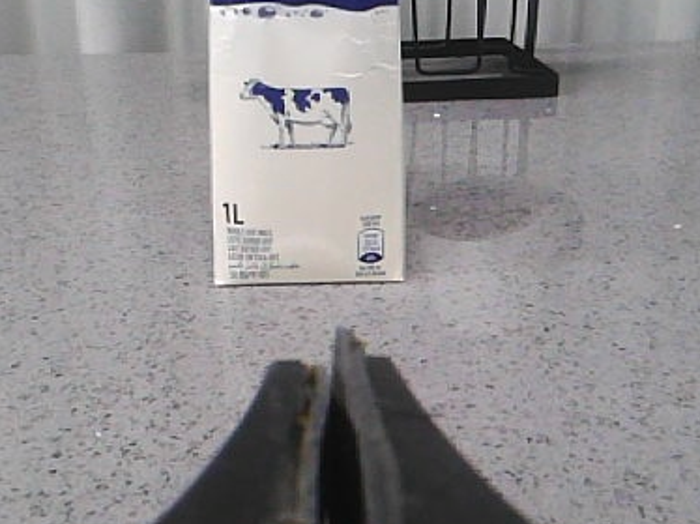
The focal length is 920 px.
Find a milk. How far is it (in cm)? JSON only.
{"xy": [302, 43], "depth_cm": 31.4}
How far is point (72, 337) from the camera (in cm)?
32.4
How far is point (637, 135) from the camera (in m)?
0.532
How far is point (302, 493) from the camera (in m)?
0.083
